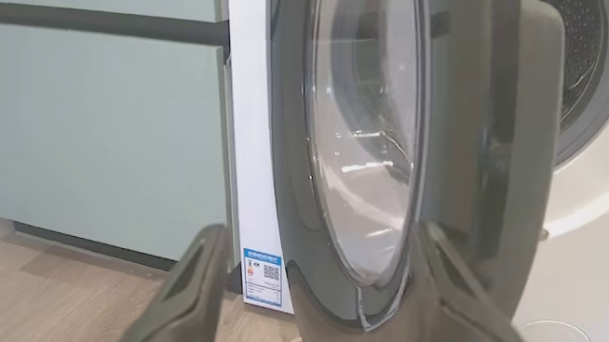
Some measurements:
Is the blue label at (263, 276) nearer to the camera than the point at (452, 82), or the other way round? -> the point at (452, 82)
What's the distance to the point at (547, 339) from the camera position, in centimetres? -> ~63.5 cm
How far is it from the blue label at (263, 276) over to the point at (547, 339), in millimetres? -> ~444 mm
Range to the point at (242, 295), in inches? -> ~34.2 in
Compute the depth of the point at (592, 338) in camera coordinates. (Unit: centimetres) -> ~60.9 cm
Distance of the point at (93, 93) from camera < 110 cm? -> yes
